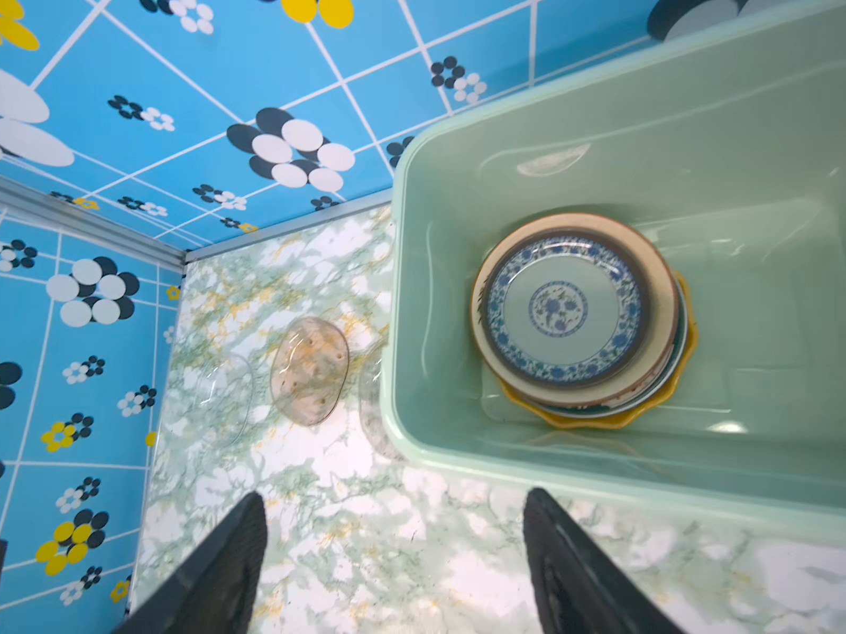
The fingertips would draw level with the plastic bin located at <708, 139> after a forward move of 23.3 cm.
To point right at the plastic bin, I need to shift 24.2 cm to the right and 7.6 cm up.
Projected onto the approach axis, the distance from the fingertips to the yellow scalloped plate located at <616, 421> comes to 18.7 cm.
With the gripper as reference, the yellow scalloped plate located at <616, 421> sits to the right.
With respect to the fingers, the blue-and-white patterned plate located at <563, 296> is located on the right.
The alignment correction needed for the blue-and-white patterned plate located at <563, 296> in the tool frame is 17.3 cm to the right and 5.6 cm down.
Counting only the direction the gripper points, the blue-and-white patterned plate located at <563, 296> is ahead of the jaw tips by 25.6 cm.
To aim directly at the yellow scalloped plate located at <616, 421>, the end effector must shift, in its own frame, down.
